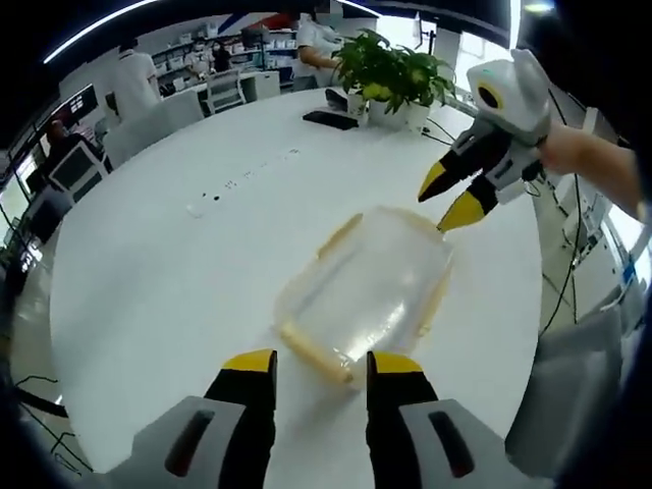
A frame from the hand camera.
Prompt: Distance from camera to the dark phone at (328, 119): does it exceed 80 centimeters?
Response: No

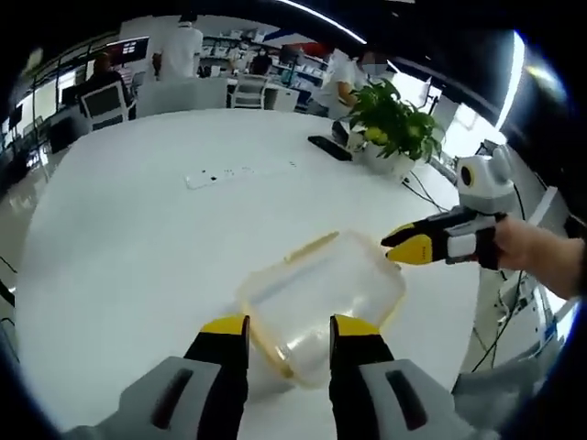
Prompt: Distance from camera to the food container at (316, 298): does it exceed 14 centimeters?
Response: Yes

